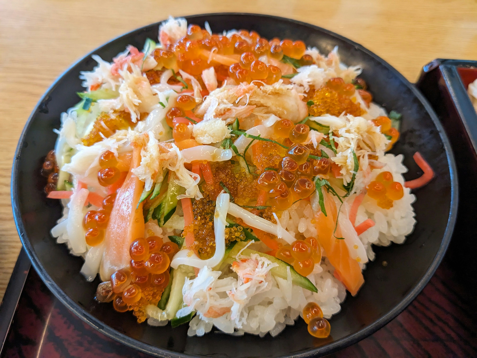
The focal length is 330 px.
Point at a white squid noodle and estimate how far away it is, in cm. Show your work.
Pixel: (218, 239)
Opposite edges: (191, 265), (229, 195)
Apparent size = sqrt((229 - 191)**2 + (265 - 195)**2) = 80 px
Real size ~ 2.9 cm
Distance = focal length * real size / apparent size = 330 * 2.9 / 80 = 12.0 cm
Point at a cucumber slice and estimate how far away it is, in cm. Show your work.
Pixel: (276, 269)
Opposite edges: (233, 246), (317, 290)
Apparent size = sqrt((317 - 233)**2 + (290 - 246)**2) = 95 px
Real size ~ 3.6 cm
Distance = focal length * real size / apparent size = 330 * 3.6 / 95 = 12.5 cm
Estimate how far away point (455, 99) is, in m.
0.164
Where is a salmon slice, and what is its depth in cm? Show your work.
Pixel: (123, 222)
Opposite edges: (108, 279), (140, 146)
Apparent size = sqrt((140 - 108)**2 + (279 - 146)**2) = 137 px
Real size ~ 5.3 cm
Distance = focal length * real size / apparent size = 330 * 5.3 / 137 = 12.8 cm
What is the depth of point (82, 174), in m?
0.139
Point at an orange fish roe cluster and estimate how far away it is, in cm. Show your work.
Pixel: (202, 228)
Opposite edges: (202, 198), (203, 259)
Apparent size = sqrt((203 - 202)**2 + (259 - 198)**2) = 61 px
Real size ~ 2.3 cm
Distance = focal length * real size / apparent size = 330 * 2.3 / 61 = 12.4 cm
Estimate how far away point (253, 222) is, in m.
0.126
